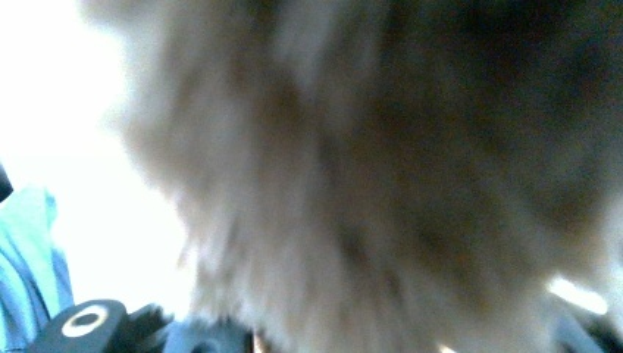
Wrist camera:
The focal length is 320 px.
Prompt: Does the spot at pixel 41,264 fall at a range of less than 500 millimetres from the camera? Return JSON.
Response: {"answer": true}

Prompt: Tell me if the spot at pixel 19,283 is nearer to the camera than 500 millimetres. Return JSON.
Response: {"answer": true}

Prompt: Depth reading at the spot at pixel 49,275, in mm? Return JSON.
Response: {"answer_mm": 266}

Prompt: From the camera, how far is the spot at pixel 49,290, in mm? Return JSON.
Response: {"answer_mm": 260}

